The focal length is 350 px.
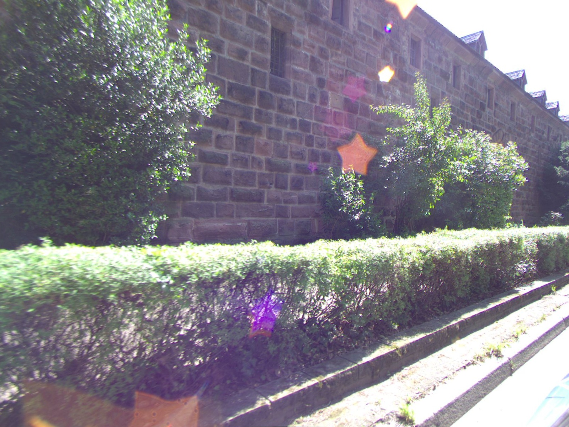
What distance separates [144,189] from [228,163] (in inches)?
104

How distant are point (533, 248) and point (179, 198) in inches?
267

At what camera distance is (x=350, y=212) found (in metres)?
9.52

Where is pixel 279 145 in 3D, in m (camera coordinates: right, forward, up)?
(-0.14, 9.40, 1.76)

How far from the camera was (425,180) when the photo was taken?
9807mm

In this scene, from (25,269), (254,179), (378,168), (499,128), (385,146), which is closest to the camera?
(25,269)

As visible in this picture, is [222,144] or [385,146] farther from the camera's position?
[385,146]

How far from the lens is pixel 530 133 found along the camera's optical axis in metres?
23.6

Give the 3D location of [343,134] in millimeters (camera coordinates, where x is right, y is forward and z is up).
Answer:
(1844, 11070, 2396)

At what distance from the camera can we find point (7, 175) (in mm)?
4443

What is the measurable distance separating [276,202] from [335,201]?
61.7 inches

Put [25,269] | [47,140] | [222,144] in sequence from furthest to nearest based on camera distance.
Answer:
[222,144] → [25,269] → [47,140]

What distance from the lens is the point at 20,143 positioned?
14.5 feet

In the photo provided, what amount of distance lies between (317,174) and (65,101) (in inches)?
271

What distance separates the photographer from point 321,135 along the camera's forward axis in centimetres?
1047

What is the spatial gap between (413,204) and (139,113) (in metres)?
8.91

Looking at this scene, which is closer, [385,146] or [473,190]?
[385,146]

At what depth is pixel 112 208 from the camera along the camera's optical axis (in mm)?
5119

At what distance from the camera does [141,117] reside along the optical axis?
5923 mm

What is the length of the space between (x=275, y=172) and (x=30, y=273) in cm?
564

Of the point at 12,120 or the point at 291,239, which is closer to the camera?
the point at 12,120

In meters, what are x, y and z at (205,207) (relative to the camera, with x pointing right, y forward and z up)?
(-1.81, 8.04, 0.12)

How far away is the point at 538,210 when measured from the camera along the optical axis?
83.3ft
